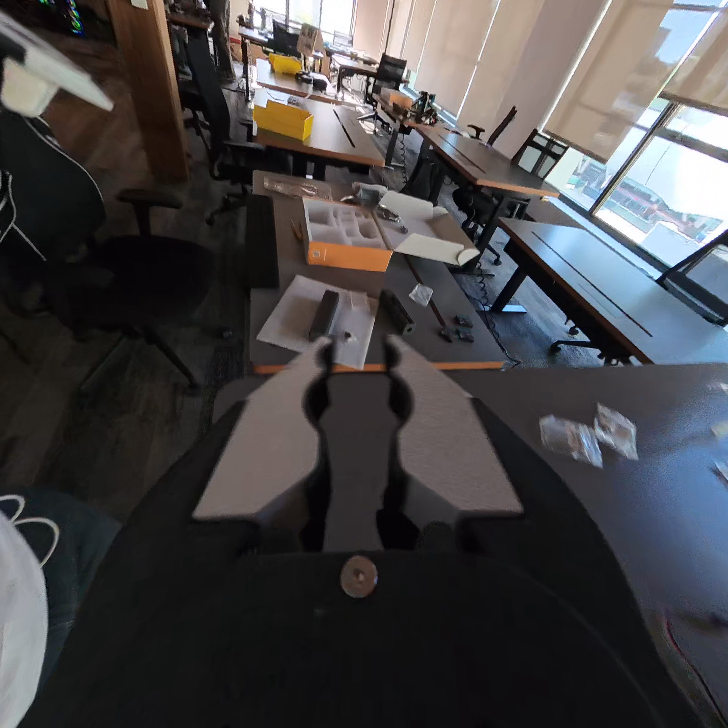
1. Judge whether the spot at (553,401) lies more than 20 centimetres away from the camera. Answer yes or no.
yes
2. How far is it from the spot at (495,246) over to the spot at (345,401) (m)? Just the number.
3.582
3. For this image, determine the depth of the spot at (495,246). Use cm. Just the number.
329.7
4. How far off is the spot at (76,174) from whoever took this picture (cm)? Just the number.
106.0
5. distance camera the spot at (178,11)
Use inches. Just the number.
175.9
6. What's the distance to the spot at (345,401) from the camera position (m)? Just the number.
0.281
